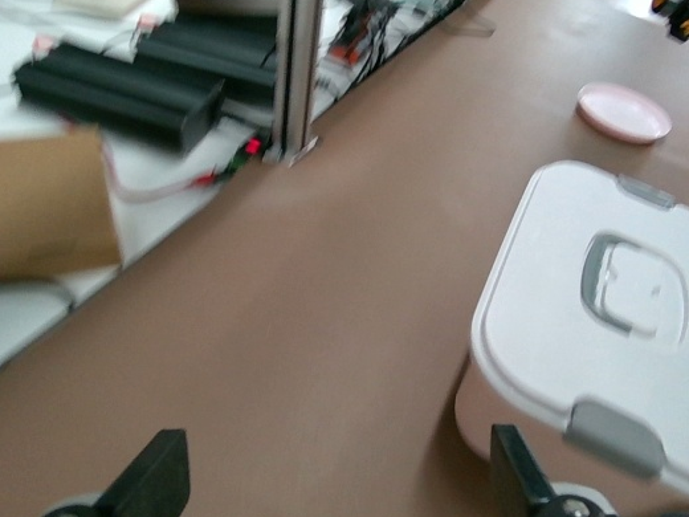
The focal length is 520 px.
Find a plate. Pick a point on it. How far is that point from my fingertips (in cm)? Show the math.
Where the fingertips would meet: at (342, 437), depth: about 16.4 cm
Plate: at (616, 110), depth: about 101.7 cm
Forward = object depth - fingertip depth = 101.7 - 16.4 = 85.3 cm
Right of the fingertips: about 49.2 cm
Down from the fingertips: about -32.6 cm
Total distance = sqrt(forward^2 + right^2 + down^2) = sqrt(85.3^2 + 49.2^2 + (-32.6)^2) = 103.7 cm
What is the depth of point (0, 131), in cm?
65.2
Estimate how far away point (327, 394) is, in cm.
49.9
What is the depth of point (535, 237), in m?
0.48
